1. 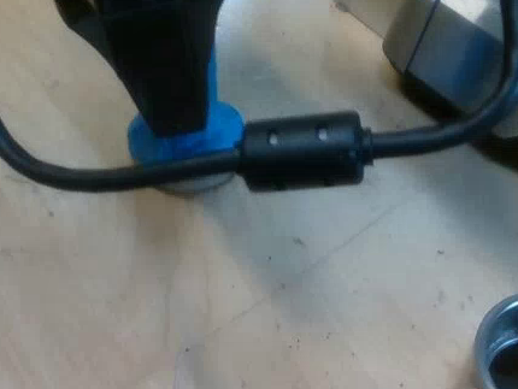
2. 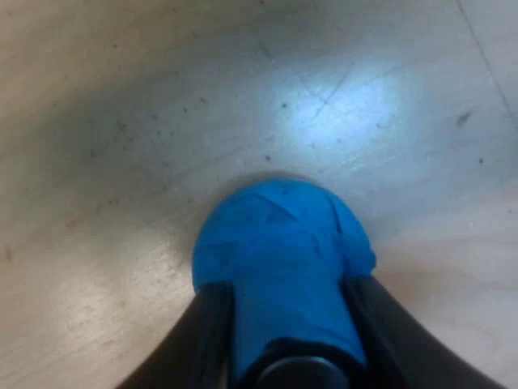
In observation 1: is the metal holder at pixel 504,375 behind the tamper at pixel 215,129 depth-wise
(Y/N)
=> N
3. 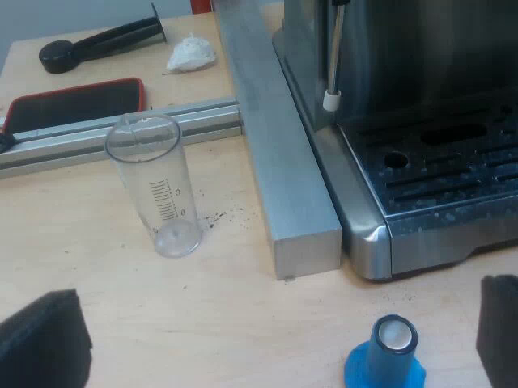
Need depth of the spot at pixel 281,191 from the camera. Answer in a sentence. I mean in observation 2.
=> Its depth is about 5.2 inches.
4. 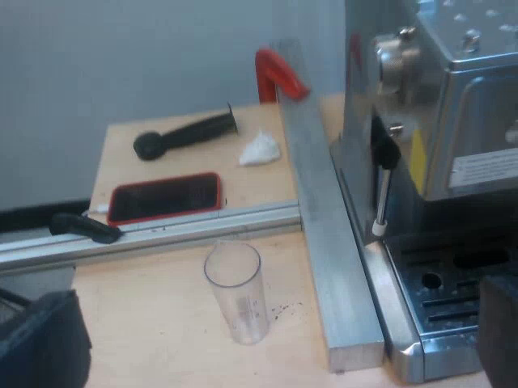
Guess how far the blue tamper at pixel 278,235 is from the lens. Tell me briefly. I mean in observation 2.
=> Maybe 4.7 inches.
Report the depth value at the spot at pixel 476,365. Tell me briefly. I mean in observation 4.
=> Looks like 17.6 inches.
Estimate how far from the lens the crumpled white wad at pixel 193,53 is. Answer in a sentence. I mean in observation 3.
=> It's about 23.1 inches away.
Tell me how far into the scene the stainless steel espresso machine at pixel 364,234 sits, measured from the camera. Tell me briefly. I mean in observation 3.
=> Close to 13.6 inches.
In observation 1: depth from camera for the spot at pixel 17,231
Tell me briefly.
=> Looks like 11.6 inches.
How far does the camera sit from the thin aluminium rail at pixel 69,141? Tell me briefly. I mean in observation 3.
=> About 19.0 inches from the camera.
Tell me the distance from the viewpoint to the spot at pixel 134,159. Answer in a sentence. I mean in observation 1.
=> It's 12.4 inches away.
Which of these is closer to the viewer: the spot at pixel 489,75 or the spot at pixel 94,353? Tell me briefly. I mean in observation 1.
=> Should be the spot at pixel 94,353.
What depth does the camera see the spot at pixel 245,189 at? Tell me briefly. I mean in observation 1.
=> Looks like 12.3 inches.
